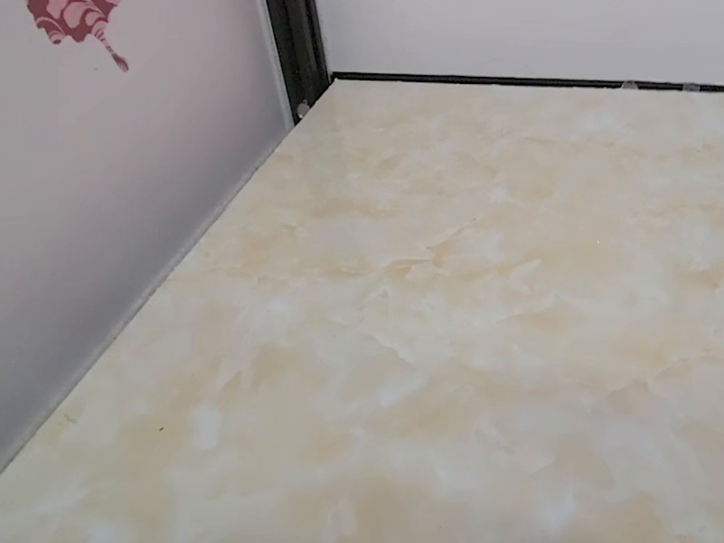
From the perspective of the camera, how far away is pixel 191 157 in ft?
1.414

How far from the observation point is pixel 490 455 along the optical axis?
22.9 cm

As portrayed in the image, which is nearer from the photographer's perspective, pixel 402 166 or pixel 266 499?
pixel 266 499

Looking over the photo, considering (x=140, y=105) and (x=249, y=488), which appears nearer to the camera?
(x=249, y=488)

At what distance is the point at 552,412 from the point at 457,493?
0.174 feet

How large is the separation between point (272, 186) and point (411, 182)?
9.1 cm

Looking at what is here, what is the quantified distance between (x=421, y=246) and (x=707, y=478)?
177mm

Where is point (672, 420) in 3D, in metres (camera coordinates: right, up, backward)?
(0.122, -0.055, -0.229)

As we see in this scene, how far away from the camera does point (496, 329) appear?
28.0cm

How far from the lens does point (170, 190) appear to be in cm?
41.2

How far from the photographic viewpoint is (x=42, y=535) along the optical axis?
0.762 feet

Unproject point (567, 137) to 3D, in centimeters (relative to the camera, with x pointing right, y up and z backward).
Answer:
(13.2, 7.7, -39.5)

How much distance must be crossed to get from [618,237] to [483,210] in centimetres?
7.5

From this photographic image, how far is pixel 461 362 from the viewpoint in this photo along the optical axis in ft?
0.878

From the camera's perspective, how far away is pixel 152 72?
1.306 ft

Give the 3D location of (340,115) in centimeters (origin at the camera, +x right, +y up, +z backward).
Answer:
(-1.4, 10.5, -46.6)

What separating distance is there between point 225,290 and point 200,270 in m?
0.026

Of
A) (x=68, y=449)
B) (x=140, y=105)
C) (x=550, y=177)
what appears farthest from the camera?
(x=140, y=105)

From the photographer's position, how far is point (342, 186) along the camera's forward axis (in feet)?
1.288

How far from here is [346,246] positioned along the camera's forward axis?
345 millimetres

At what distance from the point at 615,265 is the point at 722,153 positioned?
0.398 ft

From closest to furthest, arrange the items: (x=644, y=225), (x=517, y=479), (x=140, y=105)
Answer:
(x=517, y=479)
(x=644, y=225)
(x=140, y=105)

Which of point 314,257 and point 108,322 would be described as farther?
point 108,322
